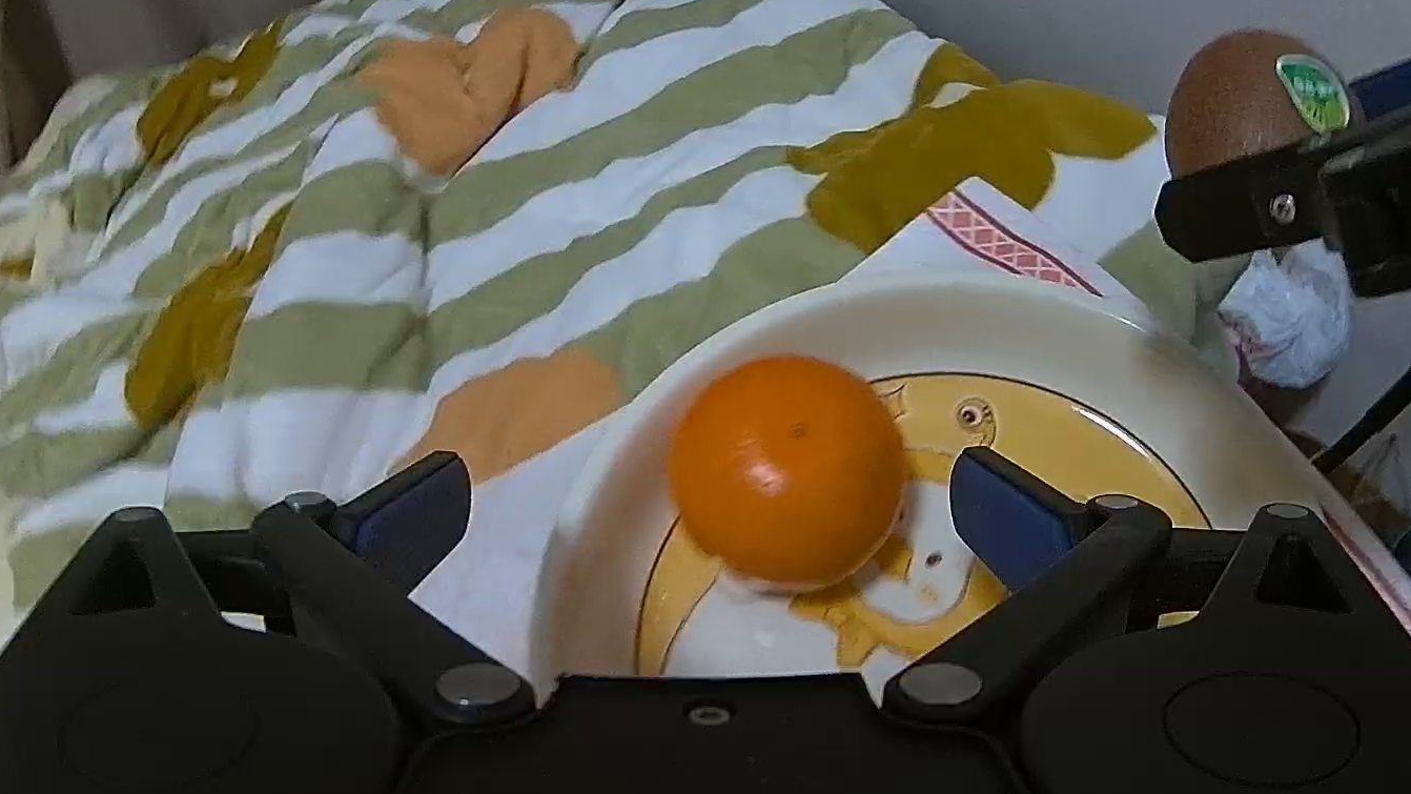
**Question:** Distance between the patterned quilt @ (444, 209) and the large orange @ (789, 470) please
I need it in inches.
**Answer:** That's roughly 20.9 inches.

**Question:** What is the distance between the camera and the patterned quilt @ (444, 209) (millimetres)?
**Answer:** Depth: 634 millimetres.

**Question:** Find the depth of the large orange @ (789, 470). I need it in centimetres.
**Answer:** 17.4 centimetres or so.

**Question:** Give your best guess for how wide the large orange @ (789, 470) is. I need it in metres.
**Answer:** 0.058 metres or so.

